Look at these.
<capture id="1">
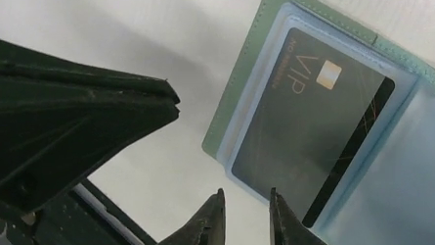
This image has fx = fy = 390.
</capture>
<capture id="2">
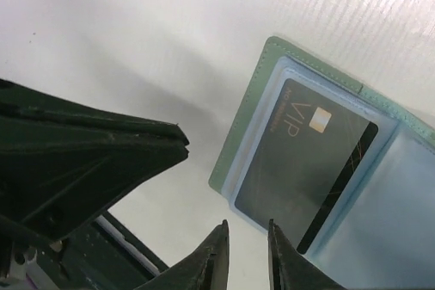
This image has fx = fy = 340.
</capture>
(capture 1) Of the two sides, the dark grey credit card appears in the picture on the right.
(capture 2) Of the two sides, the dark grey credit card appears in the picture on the right.
